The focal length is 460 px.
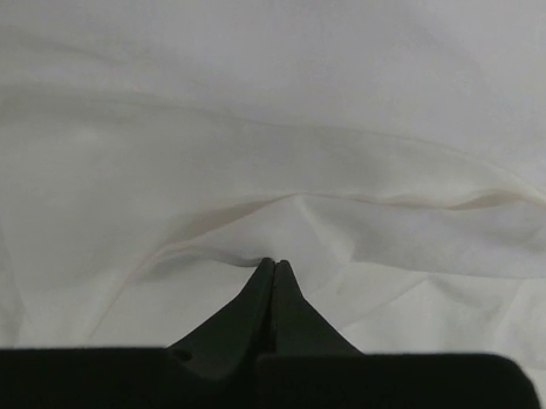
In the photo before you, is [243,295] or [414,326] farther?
[414,326]

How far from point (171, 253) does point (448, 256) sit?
110 millimetres

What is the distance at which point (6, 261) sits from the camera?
0.169 metres

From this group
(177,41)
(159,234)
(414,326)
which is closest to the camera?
(177,41)

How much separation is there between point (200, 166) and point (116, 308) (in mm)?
65

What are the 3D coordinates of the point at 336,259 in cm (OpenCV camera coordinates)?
(2.5, 2.2, 18.0)

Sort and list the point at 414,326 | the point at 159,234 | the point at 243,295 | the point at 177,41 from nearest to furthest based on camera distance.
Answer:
the point at 243,295 < the point at 177,41 < the point at 159,234 < the point at 414,326

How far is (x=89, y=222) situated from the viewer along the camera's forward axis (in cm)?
16.6

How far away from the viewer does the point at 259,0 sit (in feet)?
0.483

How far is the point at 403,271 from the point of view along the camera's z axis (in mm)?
189

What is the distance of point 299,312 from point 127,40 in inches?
3.93

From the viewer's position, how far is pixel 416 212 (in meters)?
0.178

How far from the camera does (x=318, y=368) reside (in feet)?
0.107

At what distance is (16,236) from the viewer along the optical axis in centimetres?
16.5

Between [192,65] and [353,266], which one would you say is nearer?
[192,65]

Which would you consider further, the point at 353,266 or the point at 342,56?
the point at 353,266

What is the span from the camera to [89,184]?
16.2 cm

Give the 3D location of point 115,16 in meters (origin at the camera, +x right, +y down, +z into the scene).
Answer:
(-0.047, -0.056, 0.140)

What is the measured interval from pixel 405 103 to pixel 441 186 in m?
0.037

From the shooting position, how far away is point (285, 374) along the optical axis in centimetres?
3.2

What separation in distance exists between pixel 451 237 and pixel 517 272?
0.039 m

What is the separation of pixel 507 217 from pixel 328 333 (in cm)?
13.2

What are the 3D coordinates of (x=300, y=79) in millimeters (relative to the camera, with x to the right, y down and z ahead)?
(10, -43, 159)
